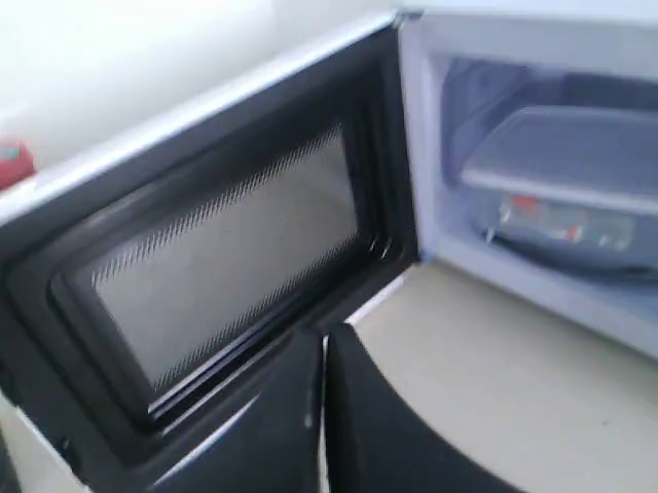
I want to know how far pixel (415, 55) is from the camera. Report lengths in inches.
16.4 inches
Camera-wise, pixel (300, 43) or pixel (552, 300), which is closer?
Pixel (552, 300)
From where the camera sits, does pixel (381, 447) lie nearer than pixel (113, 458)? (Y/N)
Y
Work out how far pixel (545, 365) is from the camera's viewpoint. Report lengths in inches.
17.1 inches
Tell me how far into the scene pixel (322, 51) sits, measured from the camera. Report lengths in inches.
14.4 inches
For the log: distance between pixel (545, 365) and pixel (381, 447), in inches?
16.4 inches
